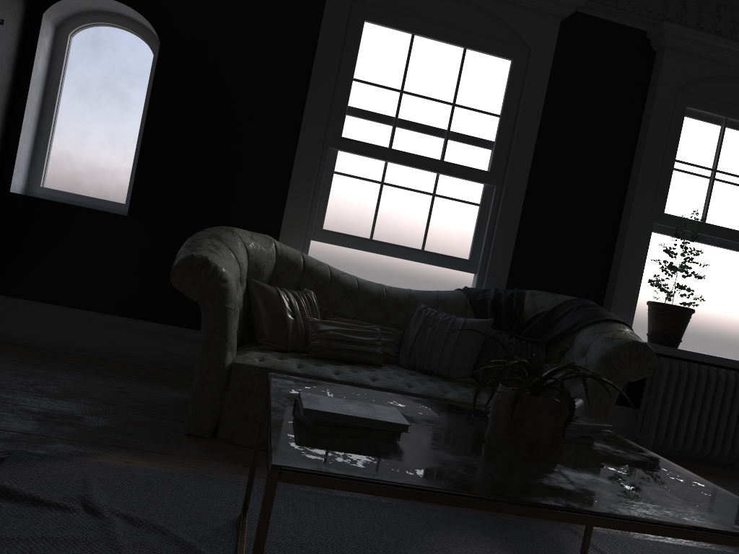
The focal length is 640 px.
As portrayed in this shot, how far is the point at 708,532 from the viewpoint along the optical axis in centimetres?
156

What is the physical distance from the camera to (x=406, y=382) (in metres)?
3.65

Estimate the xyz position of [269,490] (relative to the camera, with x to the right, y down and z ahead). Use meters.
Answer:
(-0.22, 0.43, 1.38)

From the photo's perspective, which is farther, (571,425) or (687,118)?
(687,118)

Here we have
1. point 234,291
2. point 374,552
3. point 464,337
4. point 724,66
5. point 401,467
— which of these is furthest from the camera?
point 724,66

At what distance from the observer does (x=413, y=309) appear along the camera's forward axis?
448cm

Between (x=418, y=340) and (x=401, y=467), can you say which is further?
(x=418, y=340)

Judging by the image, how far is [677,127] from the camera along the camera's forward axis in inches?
210

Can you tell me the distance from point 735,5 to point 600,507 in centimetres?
543

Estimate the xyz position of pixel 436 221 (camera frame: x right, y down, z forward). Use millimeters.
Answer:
(535, -551, 5131)

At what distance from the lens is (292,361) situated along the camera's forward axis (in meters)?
3.57

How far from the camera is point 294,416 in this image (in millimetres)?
1839

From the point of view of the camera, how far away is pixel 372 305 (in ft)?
14.5

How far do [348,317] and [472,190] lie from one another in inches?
63.0

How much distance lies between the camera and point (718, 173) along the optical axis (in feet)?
17.8

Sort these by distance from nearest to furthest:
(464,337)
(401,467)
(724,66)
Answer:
(401,467) → (464,337) → (724,66)

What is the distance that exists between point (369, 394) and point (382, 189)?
9.50 ft

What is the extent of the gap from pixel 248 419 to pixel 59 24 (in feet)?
11.7

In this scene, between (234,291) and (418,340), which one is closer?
(234,291)

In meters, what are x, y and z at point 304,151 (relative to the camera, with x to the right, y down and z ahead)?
(-0.49, -1.04, 4.83)

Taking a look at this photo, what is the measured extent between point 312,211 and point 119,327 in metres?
1.69

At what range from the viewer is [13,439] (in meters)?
2.78

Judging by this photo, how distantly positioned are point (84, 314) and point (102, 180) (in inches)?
42.8
